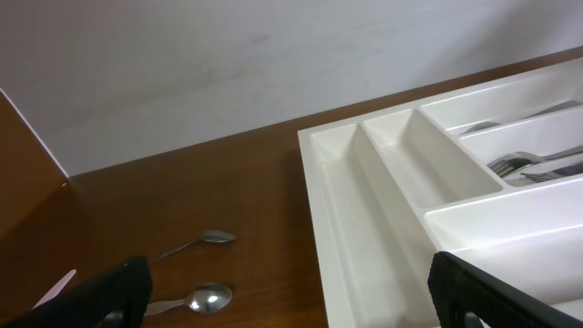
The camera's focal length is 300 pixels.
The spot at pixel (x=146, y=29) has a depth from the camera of 52 centimeters.
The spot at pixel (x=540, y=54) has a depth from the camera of 57 centimeters.
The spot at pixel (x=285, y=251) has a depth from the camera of 32 centimeters.
